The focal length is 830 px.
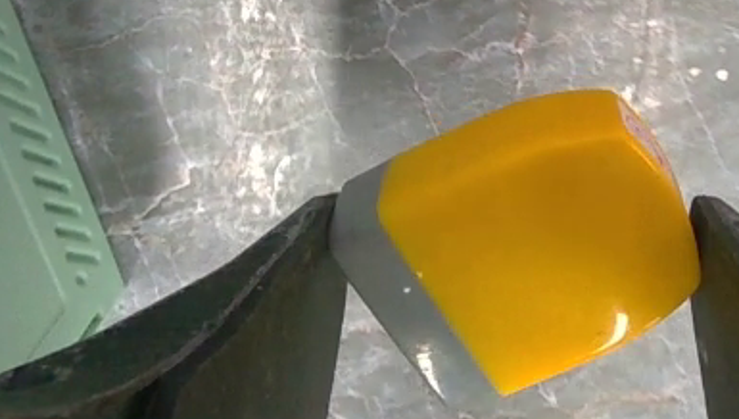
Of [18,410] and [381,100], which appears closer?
[18,410]

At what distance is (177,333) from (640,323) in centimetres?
7.4

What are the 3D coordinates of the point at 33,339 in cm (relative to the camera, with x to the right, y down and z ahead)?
(-6.6, 2.5, 18.7)

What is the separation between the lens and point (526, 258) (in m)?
0.129

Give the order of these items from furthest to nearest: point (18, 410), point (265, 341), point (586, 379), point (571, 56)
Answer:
point (586, 379) > point (571, 56) > point (265, 341) > point (18, 410)

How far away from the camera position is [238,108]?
0.683ft

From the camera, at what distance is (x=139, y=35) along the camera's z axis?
202 mm

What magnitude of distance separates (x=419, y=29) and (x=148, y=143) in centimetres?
7.1

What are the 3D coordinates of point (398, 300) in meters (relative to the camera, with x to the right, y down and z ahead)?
(0.005, 0.014, 0.137)

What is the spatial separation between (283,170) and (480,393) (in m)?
0.091

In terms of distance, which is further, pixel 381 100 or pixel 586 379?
pixel 586 379

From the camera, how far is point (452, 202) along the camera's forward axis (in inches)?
5.02

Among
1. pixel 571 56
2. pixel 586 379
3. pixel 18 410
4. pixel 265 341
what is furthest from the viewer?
pixel 586 379

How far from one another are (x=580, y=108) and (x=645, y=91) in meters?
0.083

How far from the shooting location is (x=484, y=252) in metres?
0.129

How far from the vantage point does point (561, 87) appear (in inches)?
7.91

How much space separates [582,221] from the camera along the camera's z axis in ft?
0.409

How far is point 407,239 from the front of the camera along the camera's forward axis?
131 mm

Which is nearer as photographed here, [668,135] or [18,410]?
[18,410]

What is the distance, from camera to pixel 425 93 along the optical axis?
20.4cm

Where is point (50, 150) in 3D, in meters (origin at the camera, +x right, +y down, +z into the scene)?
(-0.071, -0.014, 0.206)

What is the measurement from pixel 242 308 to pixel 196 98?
11.7 cm
